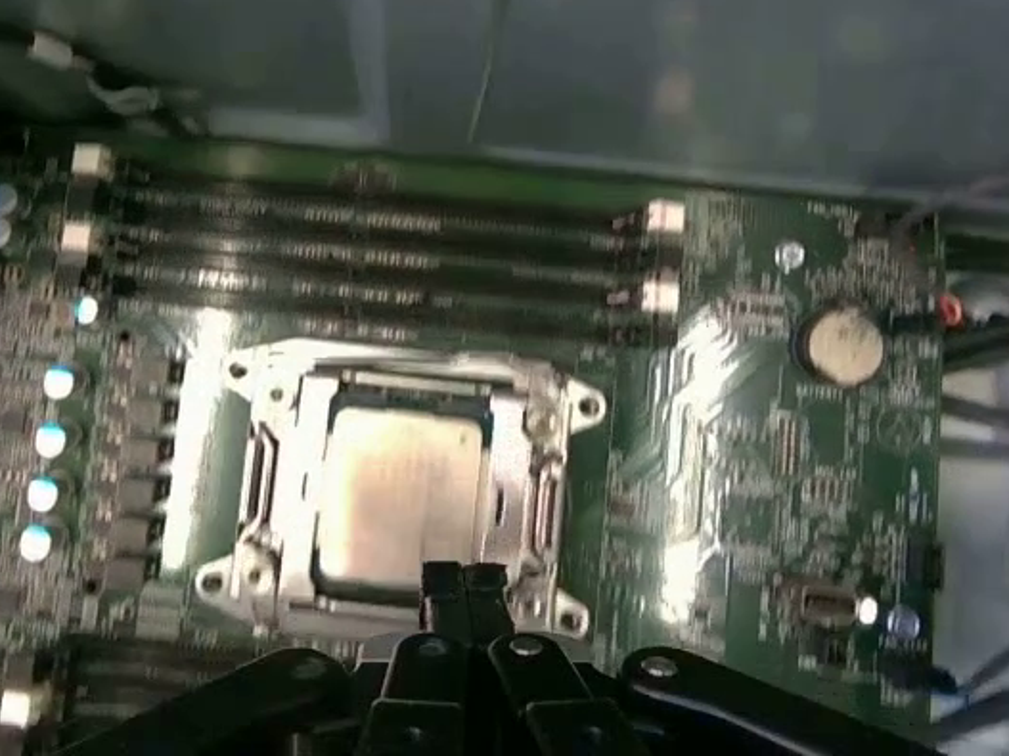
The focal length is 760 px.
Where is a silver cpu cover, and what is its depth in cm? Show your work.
Position in the image: (395, 460)
Edge pixels: (242, 482), (562, 508)
Size in the image = √((562 - 242)² + (508 - 482)²) = 321 px
Actual size ≈ 8.3 cm
Depth = focal length × actual size / size in the image = 760 × 8.3 / 321 = 19.7 cm
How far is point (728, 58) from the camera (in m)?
0.14
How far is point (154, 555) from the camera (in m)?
0.20
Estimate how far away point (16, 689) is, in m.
0.18
